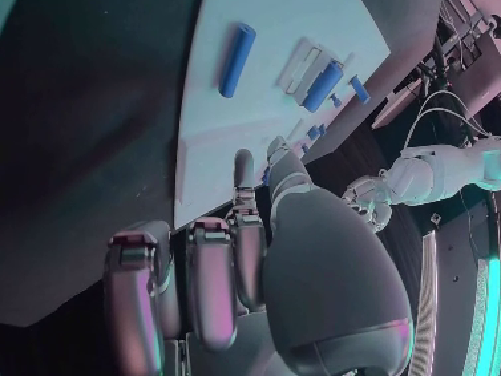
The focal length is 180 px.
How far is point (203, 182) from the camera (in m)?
0.260
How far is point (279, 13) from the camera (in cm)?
11.3
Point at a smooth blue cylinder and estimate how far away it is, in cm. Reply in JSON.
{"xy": [245, 36], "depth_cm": 10.1}
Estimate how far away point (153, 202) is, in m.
0.211
